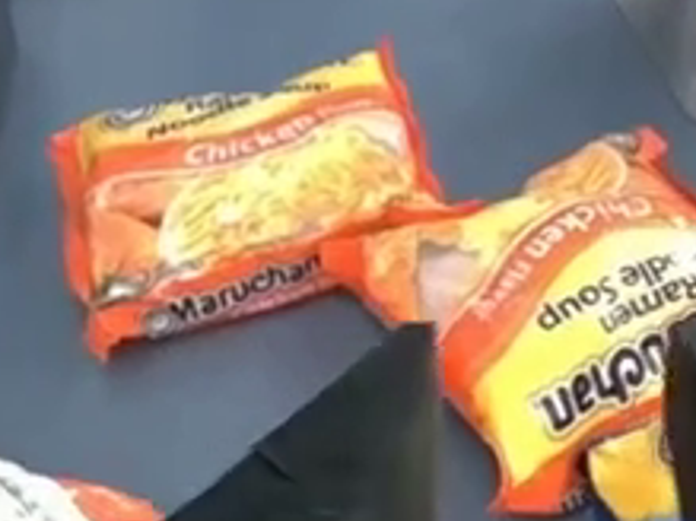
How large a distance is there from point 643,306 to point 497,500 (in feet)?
0.230

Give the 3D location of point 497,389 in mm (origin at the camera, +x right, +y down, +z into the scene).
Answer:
(42, 35, 290)

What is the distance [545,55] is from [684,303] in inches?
8.09

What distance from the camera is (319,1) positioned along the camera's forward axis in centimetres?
52.0

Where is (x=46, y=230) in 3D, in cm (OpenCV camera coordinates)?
(-11.0, -1.2, 40.3)

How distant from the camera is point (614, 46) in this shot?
18.72 inches

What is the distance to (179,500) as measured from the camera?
1.012 feet

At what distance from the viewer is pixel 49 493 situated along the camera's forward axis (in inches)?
10.77

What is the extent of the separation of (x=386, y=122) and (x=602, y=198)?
7.7 cm

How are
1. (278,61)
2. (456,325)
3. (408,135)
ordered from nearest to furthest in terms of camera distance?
(456,325)
(408,135)
(278,61)

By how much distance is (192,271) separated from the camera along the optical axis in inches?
12.68

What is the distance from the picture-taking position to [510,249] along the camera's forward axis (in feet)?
1.045

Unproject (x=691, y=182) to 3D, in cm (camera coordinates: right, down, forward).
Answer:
(13.4, -3.0, 39.6)

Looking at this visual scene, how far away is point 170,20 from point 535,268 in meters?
0.274

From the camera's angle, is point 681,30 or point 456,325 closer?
point 456,325

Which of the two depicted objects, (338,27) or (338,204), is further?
(338,27)

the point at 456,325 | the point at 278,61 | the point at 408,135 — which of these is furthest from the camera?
the point at 278,61

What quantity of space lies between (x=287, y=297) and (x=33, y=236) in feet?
0.362

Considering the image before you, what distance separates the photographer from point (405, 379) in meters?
0.091

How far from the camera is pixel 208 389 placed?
0.338 m

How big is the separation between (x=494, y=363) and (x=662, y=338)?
4.9 centimetres

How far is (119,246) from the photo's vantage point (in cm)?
33.3
